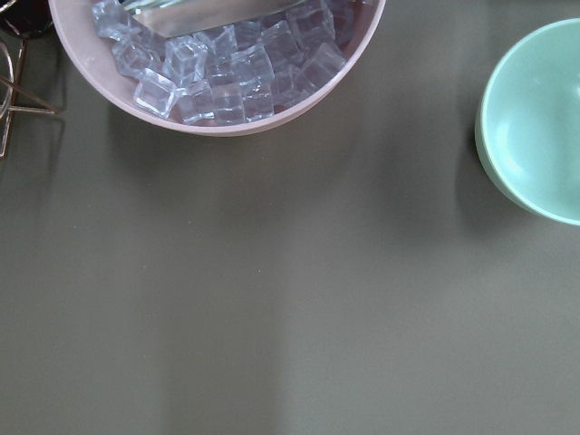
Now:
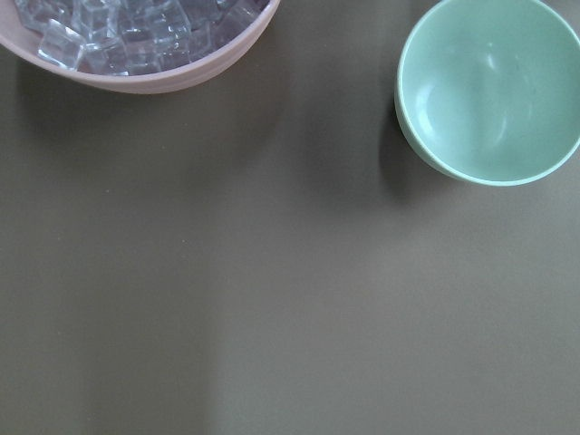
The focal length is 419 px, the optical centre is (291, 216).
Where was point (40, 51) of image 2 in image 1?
[136, 98]
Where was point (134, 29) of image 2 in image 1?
[220, 74]
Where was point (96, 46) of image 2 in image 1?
[185, 91]
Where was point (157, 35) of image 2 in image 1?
[241, 78]
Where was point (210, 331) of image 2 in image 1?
[284, 359]
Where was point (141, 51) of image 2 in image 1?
[227, 94]
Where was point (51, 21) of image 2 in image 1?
[146, 71]
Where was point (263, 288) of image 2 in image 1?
[335, 319]
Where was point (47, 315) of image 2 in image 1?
[134, 338]
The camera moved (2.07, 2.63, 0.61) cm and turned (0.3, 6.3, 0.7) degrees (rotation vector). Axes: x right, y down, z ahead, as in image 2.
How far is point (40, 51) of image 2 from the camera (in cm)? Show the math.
In image 1: (136, 98)
Lens distortion: small
With the camera's turn undone = (136, 98) rotated by (-0.3, -6.3, -0.7) degrees = (80, 97)
Disparity in y = 97 - 51 = 46 px
Pixels from centre = 97 - 216 = -119 px
Depth = (focal length · move down - pixels from centre · move ahead) / disparity = (419 · 2.63 - (-119) · 0.61) / 46 = (1101.97 - (-72.59)) / 46 = 1174.56 / 46 = 25.5 cm
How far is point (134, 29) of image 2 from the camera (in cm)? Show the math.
In image 1: (220, 74)
Lens distortion: small
With the camera's turn undone = (220, 74) rotated by (-0.3, -6.3, -0.7) degrees = (170, 74)
Disparity in y = 74 - 29 = 45 px
Pixels from centre = 74 - 216 = -142 px
Depth = (focal length · move down - pixels from centre · move ahead) / disparity = (419 · 2.63 - (-142) · 0.61) / 45 = (1101.97 - (-86.62)) / 45 = 1188.59 / 45 = 26.4 cm
